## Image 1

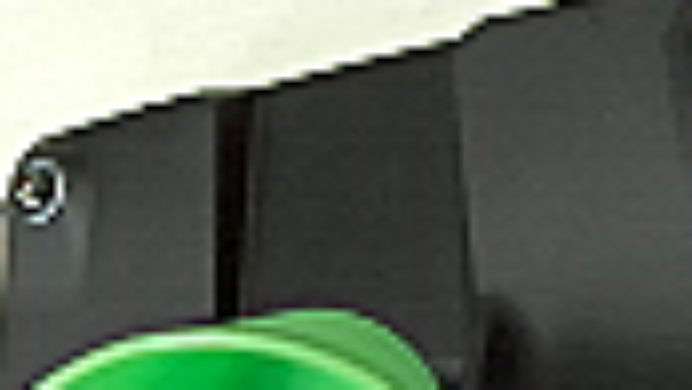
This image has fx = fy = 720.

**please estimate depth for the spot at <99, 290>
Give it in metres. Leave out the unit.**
0.576

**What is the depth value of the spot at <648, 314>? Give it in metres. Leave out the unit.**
0.384

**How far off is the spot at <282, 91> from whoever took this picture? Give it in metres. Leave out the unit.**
0.593

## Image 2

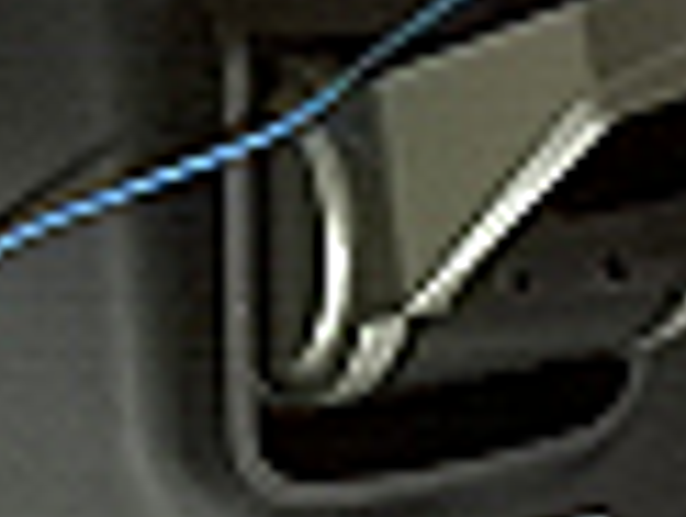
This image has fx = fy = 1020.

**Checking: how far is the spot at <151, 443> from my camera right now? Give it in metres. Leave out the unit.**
0.387

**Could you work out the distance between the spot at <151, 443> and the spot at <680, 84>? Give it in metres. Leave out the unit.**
0.232

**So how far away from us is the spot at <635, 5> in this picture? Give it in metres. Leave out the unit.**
0.267

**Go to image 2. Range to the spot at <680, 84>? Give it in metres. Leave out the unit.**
0.255

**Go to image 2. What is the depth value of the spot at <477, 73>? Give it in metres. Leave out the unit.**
0.326

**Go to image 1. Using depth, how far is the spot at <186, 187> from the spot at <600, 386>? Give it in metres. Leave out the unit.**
0.332

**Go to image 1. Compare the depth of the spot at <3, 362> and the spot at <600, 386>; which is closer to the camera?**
spot at <600, 386>

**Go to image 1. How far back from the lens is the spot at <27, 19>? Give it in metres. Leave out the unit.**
1.054

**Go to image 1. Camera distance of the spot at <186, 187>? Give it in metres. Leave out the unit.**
0.559

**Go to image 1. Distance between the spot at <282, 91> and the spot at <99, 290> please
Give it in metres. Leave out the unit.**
0.216

